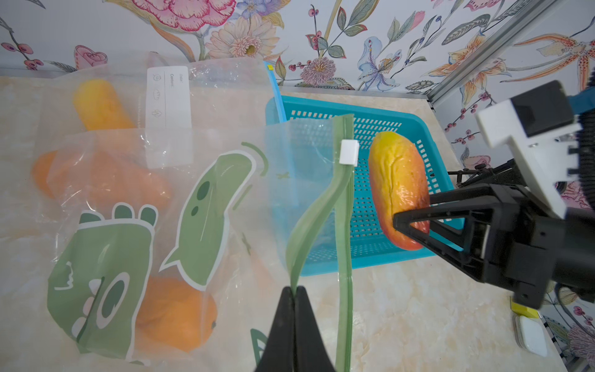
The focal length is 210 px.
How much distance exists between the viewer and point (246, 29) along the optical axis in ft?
1.241

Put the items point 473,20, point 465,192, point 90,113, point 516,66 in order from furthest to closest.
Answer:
point 516,66
point 473,20
point 90,113
point 465,192

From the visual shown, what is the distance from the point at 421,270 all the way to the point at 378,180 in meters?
0.315

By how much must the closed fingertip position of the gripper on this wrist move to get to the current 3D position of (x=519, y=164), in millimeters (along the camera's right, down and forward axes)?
(175, -62, 67)

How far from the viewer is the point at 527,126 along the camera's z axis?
15.2 centimetres

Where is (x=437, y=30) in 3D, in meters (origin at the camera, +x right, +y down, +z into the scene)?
(0.340, -0.336, 0.497)

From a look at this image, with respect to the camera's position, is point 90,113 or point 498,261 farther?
point 90,113

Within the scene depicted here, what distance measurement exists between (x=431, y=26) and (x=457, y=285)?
0.546 meters

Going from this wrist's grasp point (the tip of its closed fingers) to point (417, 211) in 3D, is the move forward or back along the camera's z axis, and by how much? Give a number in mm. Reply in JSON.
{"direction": "forward", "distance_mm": 103}

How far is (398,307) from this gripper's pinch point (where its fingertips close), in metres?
0.386

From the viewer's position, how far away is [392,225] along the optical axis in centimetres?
21.8

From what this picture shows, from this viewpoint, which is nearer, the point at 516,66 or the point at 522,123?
the point at 522,123

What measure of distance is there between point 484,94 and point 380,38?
0.394 meters

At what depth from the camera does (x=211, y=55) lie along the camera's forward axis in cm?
40.6

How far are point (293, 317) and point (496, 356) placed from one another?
59.2cm

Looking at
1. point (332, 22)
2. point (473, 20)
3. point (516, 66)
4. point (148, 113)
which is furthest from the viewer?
point (516, 66)

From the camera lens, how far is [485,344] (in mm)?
414

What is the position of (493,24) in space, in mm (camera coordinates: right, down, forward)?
(500, -369, 524)

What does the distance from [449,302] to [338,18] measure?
0.577 metres

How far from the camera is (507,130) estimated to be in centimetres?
15.8

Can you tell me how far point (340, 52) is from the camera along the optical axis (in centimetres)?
47.8

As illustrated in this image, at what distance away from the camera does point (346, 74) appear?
0.544 meters

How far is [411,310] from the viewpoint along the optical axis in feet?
1.285

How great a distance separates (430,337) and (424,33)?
1.998ft

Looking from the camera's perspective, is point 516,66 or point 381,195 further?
point 516,66

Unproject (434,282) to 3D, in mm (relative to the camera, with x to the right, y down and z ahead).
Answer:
(287, 196, 430)

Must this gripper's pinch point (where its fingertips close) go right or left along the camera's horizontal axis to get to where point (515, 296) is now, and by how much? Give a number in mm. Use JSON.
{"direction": "right", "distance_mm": 169}
